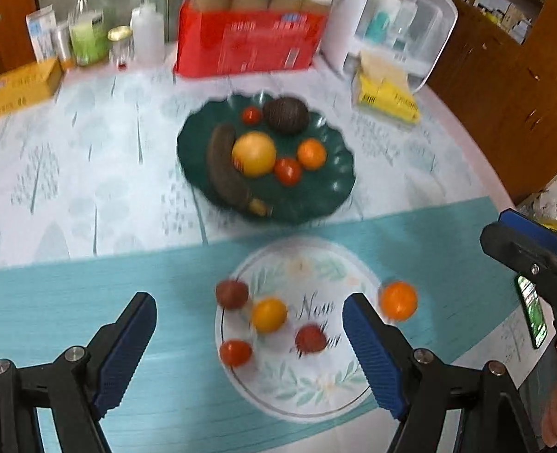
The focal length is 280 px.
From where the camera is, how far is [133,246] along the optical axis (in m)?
0.28

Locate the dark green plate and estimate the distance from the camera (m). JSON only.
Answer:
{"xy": [336, 187], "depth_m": 0.367}

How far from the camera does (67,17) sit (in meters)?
0.32

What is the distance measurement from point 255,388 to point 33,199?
35.7cm

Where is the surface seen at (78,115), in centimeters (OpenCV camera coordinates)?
(-32.2, -18.3, 35.3)

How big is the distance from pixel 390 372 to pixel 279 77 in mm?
547

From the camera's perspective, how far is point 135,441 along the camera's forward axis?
184 millimetres

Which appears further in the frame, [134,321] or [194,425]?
[194,425]

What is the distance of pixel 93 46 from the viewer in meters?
0.37

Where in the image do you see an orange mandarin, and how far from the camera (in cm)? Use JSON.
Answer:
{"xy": [399, 300], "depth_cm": 28.8}

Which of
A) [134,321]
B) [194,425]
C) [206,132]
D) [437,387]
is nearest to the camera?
[437,387]

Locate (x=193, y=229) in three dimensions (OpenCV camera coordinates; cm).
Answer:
(-9.5, 0.4, 30.8)

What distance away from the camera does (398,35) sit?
47.0 cm

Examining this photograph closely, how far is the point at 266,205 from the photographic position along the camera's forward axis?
315mm

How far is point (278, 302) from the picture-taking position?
265 millimetres

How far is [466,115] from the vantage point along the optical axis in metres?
1.64

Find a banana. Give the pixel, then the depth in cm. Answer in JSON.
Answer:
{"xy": [225, 168], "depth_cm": 31.6}

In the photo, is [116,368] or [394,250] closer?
[116,368]

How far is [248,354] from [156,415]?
0.11 meters

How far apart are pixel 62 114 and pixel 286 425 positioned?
1.799 ft
